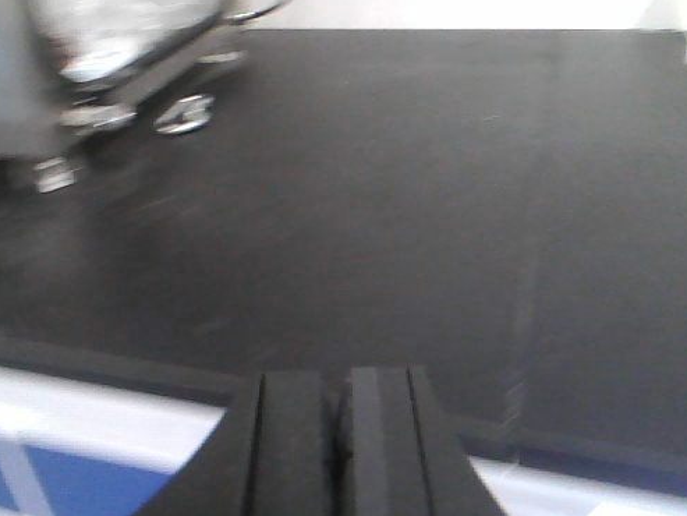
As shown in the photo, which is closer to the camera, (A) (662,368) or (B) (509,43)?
(A) (662,368)

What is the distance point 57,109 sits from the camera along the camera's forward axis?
571 mm

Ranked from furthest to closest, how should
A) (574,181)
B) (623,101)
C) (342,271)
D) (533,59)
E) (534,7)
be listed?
(534,7) > (533,59) > (623,101) > (574,181) > (342,271)

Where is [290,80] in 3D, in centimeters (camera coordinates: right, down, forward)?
(-6.2, -20.9, 80.1)

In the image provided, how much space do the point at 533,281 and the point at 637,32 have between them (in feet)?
1.915

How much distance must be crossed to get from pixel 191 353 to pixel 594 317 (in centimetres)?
22.9

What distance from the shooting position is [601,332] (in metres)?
0.382

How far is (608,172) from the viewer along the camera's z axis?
0.544 meters

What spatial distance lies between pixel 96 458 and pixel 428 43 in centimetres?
67.4

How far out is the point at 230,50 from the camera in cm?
89.6

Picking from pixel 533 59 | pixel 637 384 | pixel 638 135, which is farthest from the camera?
pixel 533 59

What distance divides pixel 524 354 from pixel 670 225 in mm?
173

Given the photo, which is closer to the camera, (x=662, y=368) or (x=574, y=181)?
(x=662, y=368)

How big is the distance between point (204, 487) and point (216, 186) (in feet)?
1.647

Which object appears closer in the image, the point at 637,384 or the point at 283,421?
the point at 283,421

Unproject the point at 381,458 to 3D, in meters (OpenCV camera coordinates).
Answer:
(0.005, 0.027, 0.092)

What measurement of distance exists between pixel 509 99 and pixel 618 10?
311 millimetres

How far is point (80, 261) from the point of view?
484 mm

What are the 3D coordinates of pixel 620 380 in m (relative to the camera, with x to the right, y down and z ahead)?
(0.139, 0.061, 0.350)

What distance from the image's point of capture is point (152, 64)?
714 mm

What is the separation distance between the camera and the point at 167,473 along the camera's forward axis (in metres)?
0.397

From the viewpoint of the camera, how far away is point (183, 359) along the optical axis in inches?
15.37

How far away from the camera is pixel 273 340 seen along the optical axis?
395mm
